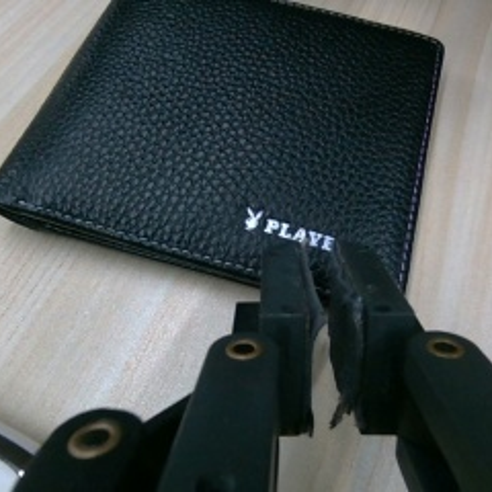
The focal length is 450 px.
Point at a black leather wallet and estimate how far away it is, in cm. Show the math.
Pixel: (224, 138)
Endpoints: (52, 92), (421, 178)
Span in the image = √((421 − 52)² + (178 − 92)²) = 379 px
True span ≈ 11.1 cm
Distance = focal length × true span / span in the image = 450 × 11.1 / 379 = 13.2 cm
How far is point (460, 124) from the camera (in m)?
0.146
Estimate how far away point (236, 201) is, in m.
0.119
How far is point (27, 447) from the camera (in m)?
0.096
